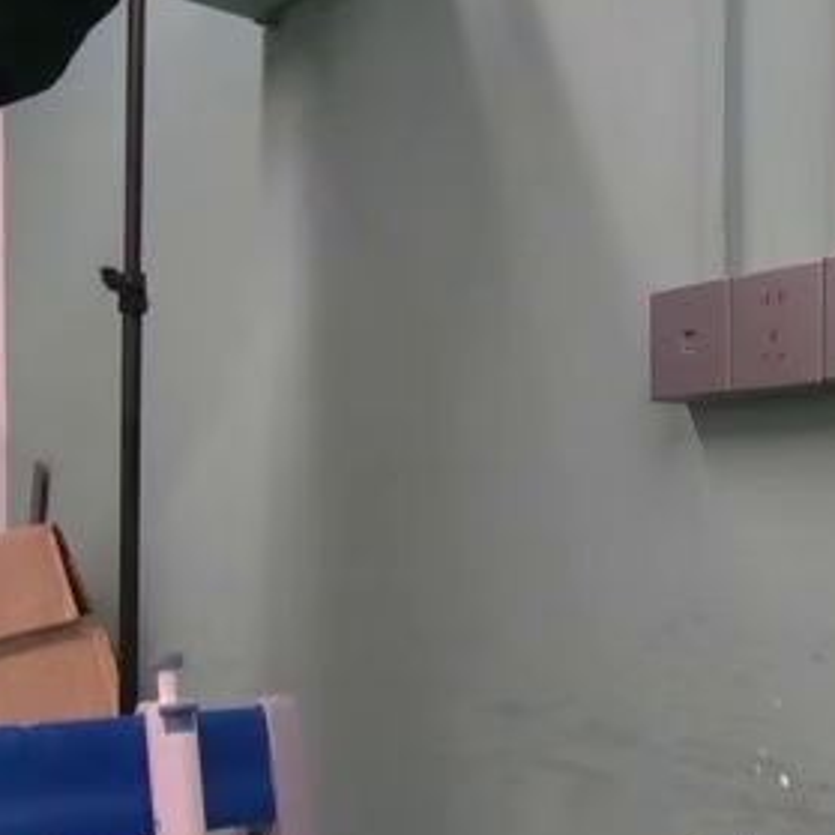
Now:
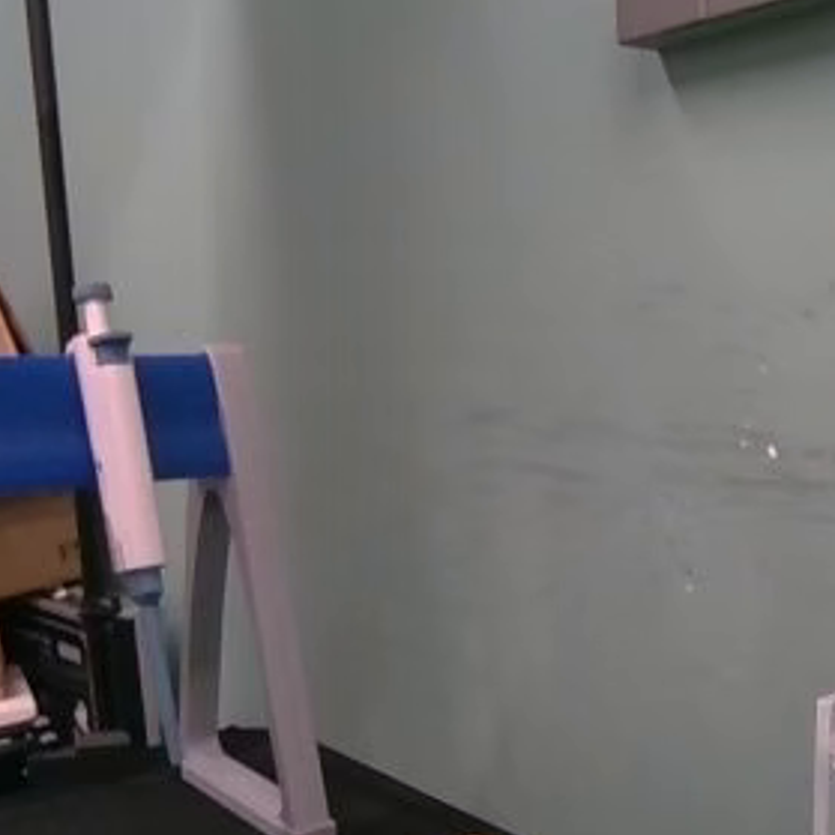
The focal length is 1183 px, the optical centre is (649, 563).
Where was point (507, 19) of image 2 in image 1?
[551, 358]
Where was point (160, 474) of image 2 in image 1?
[211, 824]
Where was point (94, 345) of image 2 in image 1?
[163, 713]
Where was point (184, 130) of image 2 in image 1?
[248, 409]
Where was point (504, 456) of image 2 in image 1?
[530, 750]
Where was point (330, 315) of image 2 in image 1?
[372, 595]
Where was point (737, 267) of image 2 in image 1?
[755, 606]
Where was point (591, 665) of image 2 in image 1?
out of view
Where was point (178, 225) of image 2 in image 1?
[235, 493]
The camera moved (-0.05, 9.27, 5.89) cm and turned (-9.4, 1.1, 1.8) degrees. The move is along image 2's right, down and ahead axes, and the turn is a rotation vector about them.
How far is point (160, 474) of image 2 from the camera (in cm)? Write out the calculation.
Same point in image 1: (211, 824)
Lens distortion: small
With the camera's turn undone = (211, 824) rotated by (9.4, -1.1, -1.8) degrees = (201, 641)
Disparity in y = 641 - 474 = 167 px
Pixels from centre = 641 - 563 = 78 px
Depth = (focal length · move down - pixels from centre · move ahead) / disparity = (1183 · 9.27 - 78 · 5.89) / 167 = (10966.41 - 459.42) / 167 = 10506.99 / 167 = 62.9 cm
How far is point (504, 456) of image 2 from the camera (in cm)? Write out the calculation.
Same point in image 1: (530, 750)
Lens distortion: small
With the camera's turn undone = (530, 750) rotated by (9.4, -1.1, -1.8) degrees = (511, 559)
Disparity in y = 559 - 456 = 103 px
Pixels from centre = 559 - 563 = -4 px
Depth = (focal length · move down - pixels from centre · move ahead) / disparity = (1183 · 9.27 - (-4) · 5.89) / 103 = (10966.41 - (-23.56)) / 103 = 10989.97 / 103 = 106.7 cm
